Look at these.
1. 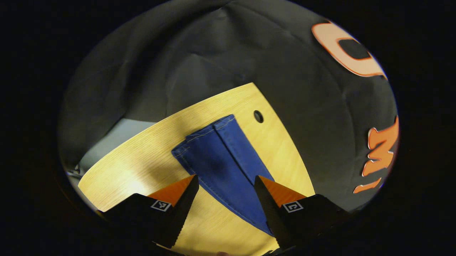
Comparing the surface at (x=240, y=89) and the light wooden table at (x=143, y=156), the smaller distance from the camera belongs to the light wooden table at (x=143, y=156).
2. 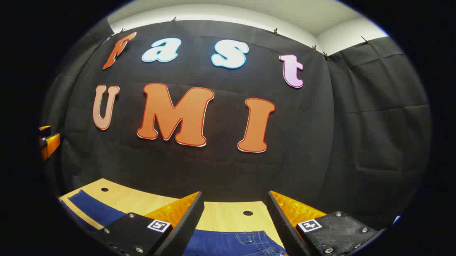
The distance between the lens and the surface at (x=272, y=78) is 0.732m.
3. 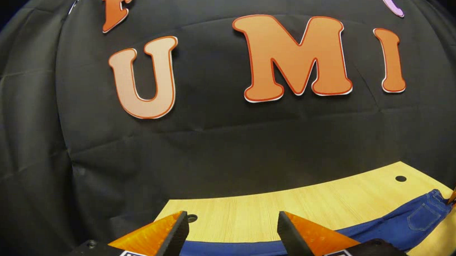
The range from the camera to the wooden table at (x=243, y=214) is 0.599m.
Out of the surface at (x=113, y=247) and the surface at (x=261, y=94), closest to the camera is the surface at (x=113, y=247).
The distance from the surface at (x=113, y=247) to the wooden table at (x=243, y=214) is 0.625m.
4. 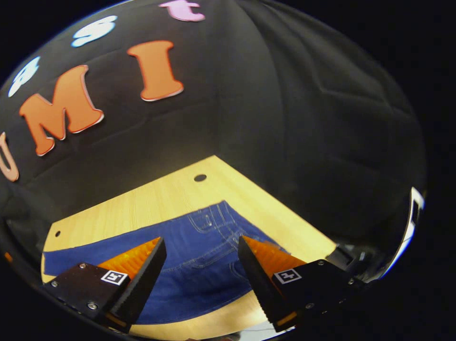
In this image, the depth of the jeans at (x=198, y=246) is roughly 0.320m.
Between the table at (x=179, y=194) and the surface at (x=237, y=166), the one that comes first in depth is the table at (x=179, y=194).
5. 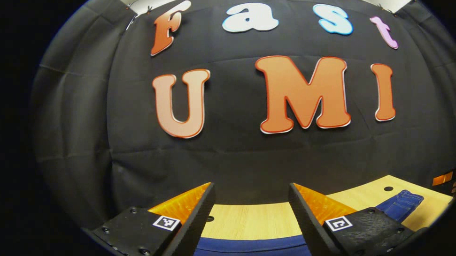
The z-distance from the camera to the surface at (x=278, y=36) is 0.491m.
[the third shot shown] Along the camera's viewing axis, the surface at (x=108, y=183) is 0.657m out.
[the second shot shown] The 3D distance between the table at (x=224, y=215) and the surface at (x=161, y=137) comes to 0.542m.
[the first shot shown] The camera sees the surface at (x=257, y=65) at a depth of 0.426m.
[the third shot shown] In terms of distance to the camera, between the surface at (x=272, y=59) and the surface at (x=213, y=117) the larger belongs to the surface at (x=213, y=117).
